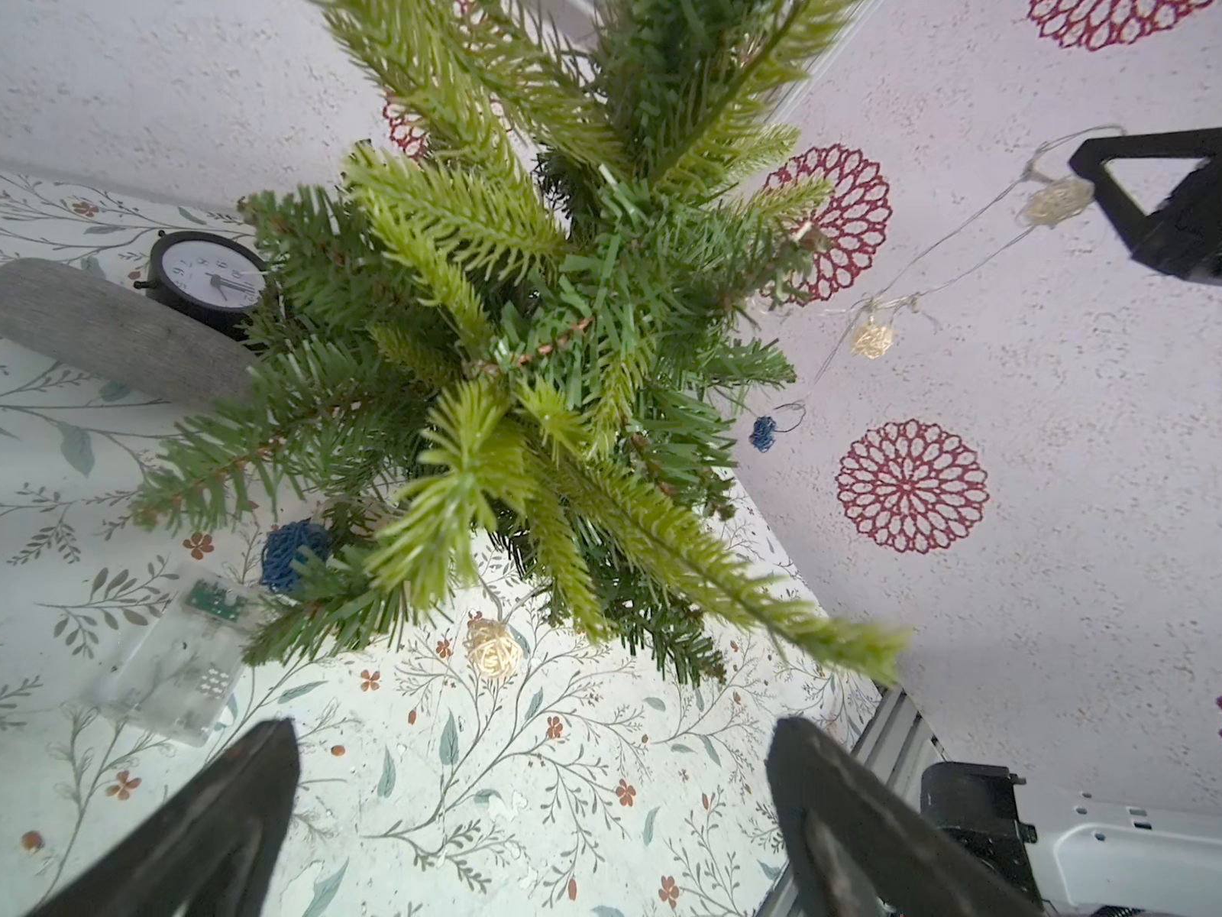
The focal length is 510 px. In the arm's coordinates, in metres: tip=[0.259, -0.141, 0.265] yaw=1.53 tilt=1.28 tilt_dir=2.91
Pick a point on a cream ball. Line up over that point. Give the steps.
Cream ball: pixel (494, 646)
Spot straight below the gripper: (267, 884)
Error right in the picture ≈ 0.113 m
Error up in the picture ≈ 0.138 m
Picture right, in the arm's axes = (cos(yaw), sin(yaw)) = (cos(1.53), sin(1.53)) = (0.041, 0.999)
Picture up, in the arm's axes = (-sin(yaw), cos(yaw)) = (-0.999, 0.041)
Move = error right × picture right + error up × picture up = 0.113 × (0.041, 0.999) + 0.138 × (-0.999, 0.041) = (-0.133, 0.119) m
New position = tip + move = (0.259, -0.141) + (-0.133, 0.119) = (0.126, -0.022) m
Length of the move = √((-0.133)² + 0.119²) = 0.178 m
Lined up before the move (within 0.02 m)? 0.178 ≥ 0.02, so no
